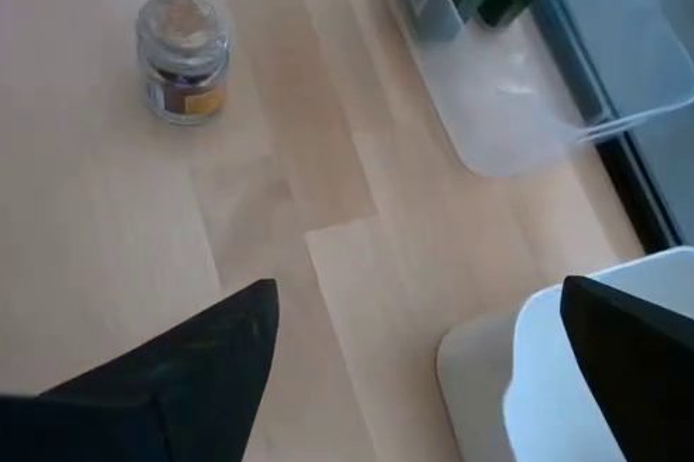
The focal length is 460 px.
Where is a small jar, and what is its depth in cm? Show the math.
Position in the image: (183, 38)
Edges: (139, 57), (228, 57)
Size in pixels = 228 - 139 = 89 px
True size ≈ 3.8 cm
Depth = focal length * true size / size in pixels = 460 * 3.8 / 89 = 19.6 cm
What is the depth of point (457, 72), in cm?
29.3
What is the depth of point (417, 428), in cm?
23.6
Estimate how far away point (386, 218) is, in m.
0.269
